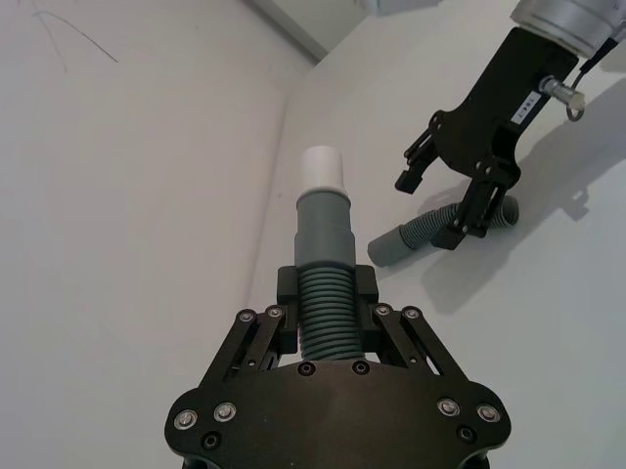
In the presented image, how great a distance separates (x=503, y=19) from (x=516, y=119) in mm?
263

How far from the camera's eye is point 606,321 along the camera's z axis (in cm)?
21.5

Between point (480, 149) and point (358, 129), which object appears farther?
point (358, 129)

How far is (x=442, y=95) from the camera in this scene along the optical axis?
1.449 feet

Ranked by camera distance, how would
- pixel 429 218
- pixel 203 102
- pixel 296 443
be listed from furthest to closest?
pixel 203 102
pixel 429 218
pixel 296 443

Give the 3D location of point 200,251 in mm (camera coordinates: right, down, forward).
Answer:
(-162, 23, 556)

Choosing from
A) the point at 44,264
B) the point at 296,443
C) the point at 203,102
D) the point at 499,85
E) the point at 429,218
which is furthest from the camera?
the point at 203,102

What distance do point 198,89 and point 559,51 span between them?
0.581 m

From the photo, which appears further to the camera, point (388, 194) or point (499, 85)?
point (388, 194)

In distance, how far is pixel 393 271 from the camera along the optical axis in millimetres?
352

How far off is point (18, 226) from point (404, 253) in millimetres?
393

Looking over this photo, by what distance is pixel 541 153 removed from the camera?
307mm

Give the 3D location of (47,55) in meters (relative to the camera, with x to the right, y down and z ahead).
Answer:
(-0.345, -0.236, 0.497)

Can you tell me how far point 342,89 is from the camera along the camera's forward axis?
0.666 m

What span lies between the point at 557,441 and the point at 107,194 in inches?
19.87

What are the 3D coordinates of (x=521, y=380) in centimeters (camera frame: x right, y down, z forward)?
(12.5, 8.6, 22.7)

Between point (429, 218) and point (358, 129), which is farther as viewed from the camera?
point (358, 129)

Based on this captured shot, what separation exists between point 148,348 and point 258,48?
66.0cm

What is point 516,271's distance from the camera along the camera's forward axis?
271 millimetres

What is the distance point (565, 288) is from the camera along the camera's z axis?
241 millimetres

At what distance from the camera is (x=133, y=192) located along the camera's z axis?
51.3cm

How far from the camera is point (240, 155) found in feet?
2.230

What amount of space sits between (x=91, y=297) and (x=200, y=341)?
14.0 cm
